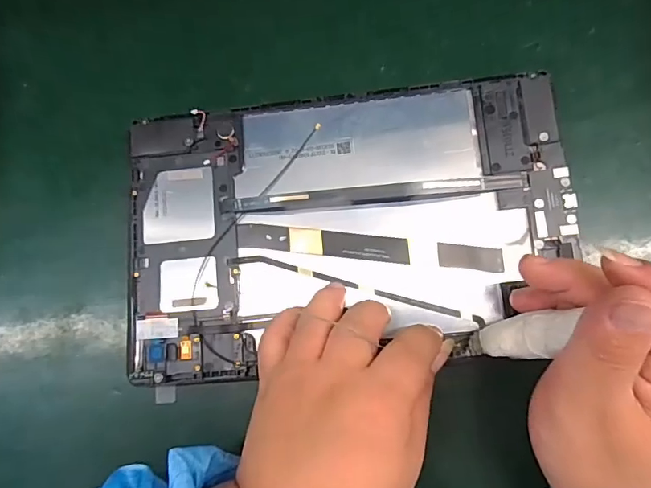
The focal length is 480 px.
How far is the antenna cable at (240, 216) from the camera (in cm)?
26.4
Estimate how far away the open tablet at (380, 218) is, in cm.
26.1
